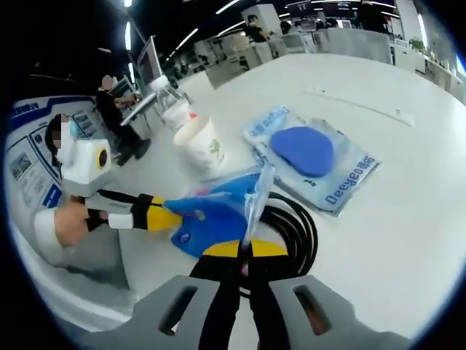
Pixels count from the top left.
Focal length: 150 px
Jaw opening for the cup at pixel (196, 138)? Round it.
Best guess: 2 inches.

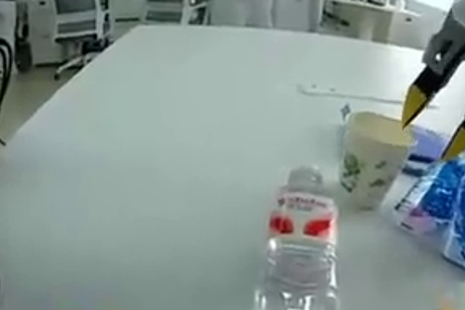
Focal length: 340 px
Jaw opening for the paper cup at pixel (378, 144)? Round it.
Best guess: 2 inches.

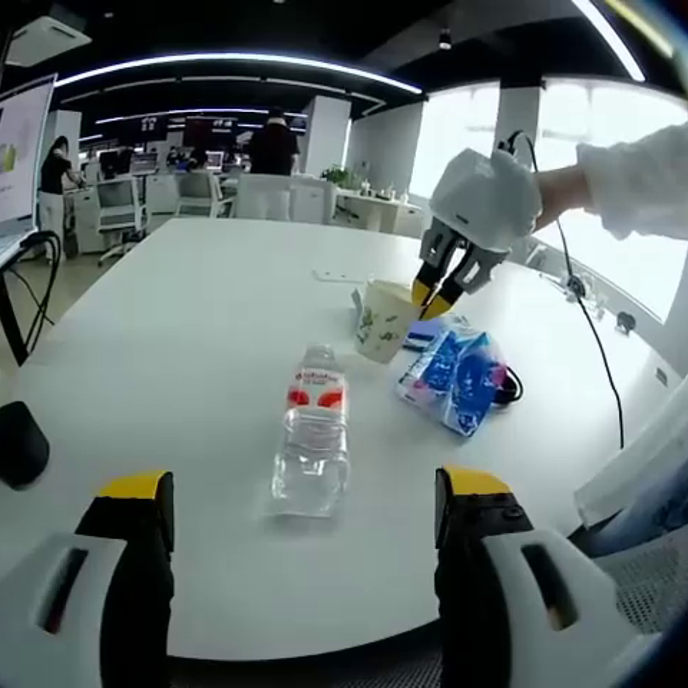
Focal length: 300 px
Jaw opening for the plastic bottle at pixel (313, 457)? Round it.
Best guess: 2 inches.

